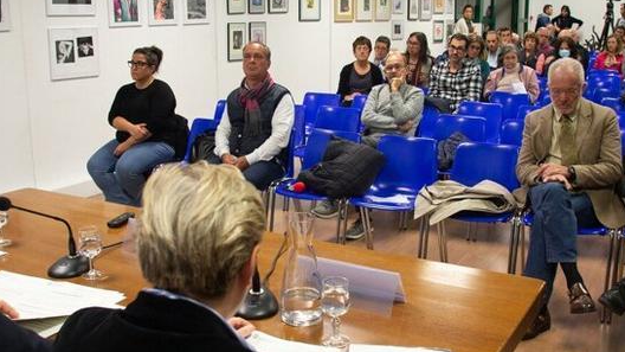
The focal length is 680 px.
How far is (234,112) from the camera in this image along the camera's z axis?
465cm

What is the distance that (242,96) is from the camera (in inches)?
181

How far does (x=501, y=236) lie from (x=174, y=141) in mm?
2425

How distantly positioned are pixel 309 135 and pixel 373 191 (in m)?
0.64

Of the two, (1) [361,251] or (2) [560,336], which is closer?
(1) [361,251]

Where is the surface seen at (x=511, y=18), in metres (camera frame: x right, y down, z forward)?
(4.55, -3.60, 15.58)

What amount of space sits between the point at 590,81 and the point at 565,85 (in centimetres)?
417

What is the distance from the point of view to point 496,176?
3941 mm

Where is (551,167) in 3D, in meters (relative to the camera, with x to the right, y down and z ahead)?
(1.23, -0.04, 3.53)

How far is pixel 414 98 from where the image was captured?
503 centimetres

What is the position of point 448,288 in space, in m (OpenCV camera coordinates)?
(0.38, 0.32, 1.95)

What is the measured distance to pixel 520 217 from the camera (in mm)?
3635

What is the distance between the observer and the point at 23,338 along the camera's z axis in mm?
1248

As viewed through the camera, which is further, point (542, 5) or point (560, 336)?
point (542, 5)

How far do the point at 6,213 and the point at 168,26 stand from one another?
4500mm

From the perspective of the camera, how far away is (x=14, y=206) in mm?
2442

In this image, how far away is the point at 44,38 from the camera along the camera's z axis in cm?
552

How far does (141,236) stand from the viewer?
1.10 m

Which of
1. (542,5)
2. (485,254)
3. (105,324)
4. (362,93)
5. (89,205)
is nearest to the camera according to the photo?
(105,324)

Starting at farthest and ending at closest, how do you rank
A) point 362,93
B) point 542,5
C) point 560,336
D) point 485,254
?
point 542,5
point 362,93
point 485,254
point 560,336

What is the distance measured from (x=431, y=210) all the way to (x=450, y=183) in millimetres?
252

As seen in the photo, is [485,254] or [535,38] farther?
[535,38]

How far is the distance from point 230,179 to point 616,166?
9.56ft
